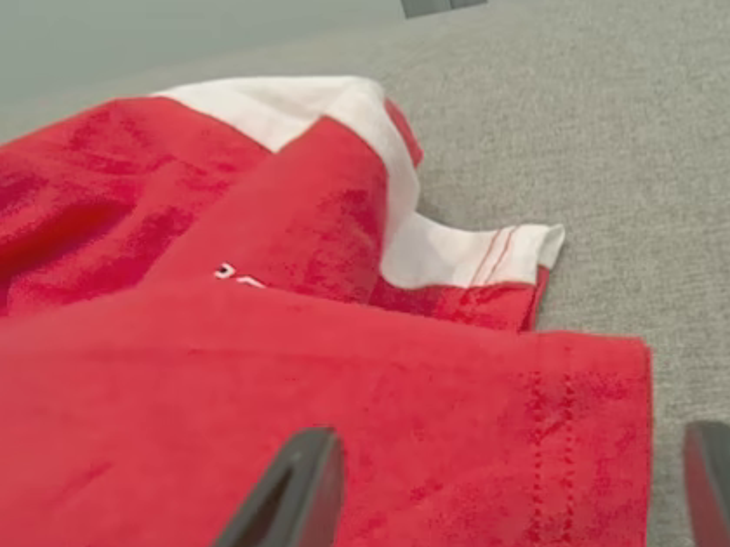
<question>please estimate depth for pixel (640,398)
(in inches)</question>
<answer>5.6in</answer>
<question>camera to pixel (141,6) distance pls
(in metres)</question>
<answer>0.794m</answer>
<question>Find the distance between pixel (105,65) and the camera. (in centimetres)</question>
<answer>83.4cm</answer>
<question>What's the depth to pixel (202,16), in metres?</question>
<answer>0.789m</answer>
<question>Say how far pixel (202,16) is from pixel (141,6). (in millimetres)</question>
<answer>52mm</answer>
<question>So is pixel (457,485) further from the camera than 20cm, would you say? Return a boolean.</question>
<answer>false</answer>
